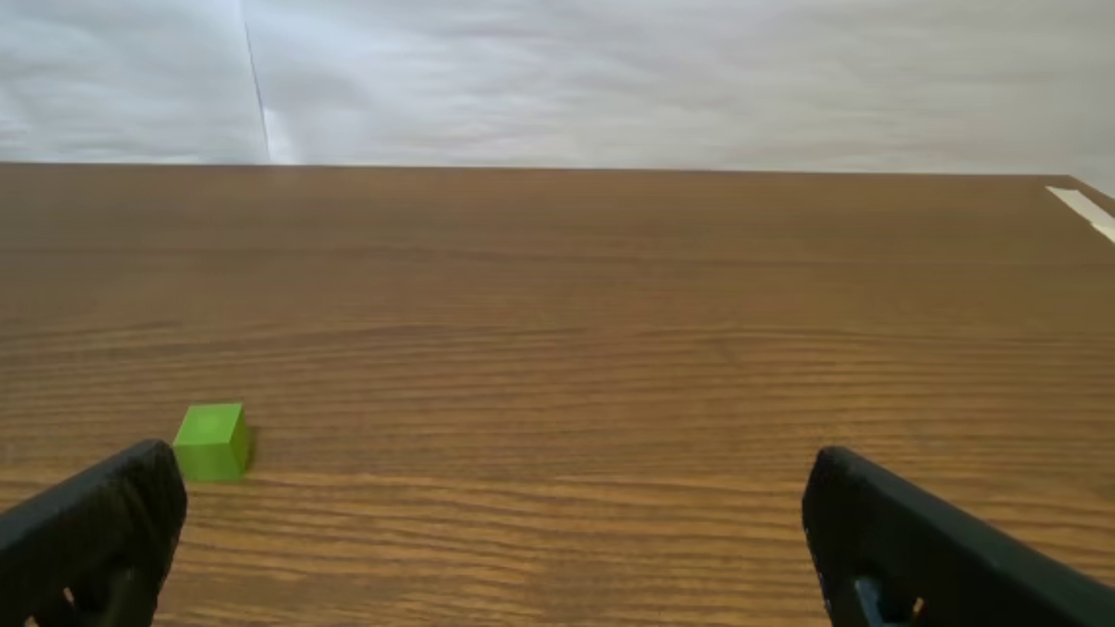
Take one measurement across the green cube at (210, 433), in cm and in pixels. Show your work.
True size ≈ 3.7 cm
Endpoints: (209, 404), (213, 481)
Apparent size = √((213 - 209)² + (481 - 404)²) = 77 px
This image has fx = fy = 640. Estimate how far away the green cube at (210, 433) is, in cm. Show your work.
Distance = focal length · true size / apparent size = 640 · 3.7 / 77 = 30.8 cm
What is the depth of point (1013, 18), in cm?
54.7
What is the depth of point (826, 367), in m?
0.382
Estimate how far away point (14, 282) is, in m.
0.455
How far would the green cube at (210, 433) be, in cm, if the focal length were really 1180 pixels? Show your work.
Distance = focal length · true size / apparent size = 1180 · 3.7 / 77 = 56.7 cm
